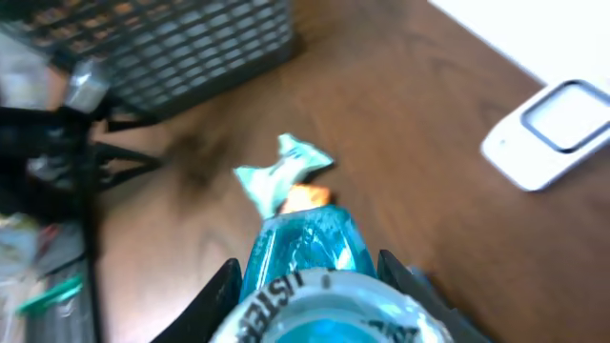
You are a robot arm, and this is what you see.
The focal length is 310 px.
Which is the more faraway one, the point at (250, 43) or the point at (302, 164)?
point at (250, 43)
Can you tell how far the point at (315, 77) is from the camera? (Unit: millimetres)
564
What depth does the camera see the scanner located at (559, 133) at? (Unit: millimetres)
365
